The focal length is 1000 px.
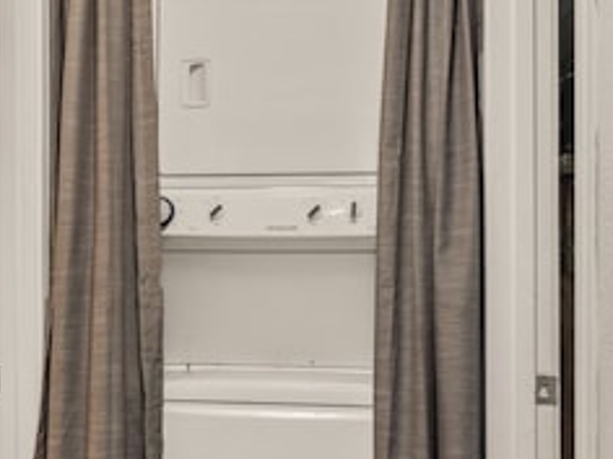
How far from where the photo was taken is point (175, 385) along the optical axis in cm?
219

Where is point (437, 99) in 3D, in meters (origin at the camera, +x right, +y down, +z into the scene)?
(0.26, -0.26, 2.14)

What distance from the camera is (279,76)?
7.40 feet

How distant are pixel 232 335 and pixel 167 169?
409mm

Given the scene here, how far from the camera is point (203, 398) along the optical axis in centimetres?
218

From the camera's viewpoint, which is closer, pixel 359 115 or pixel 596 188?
pixel 596 188

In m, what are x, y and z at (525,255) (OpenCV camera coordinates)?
(0.44, 0.06, 2.11)

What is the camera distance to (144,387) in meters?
2.15

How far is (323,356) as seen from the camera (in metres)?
2.28

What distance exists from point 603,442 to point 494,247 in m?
0.85

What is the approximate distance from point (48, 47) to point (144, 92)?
0.24 meters

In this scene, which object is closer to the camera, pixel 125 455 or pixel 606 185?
pixel 606 185

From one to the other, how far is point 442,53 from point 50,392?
1.09 metres

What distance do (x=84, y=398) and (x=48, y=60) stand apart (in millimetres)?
749

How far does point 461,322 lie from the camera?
6.87 ft

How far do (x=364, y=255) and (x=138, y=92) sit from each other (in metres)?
0.62

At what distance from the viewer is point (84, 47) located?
2.17m

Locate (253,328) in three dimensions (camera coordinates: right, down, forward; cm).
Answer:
(-12, 23, 230)

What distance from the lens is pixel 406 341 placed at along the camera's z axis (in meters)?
2.11

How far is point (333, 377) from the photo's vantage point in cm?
226
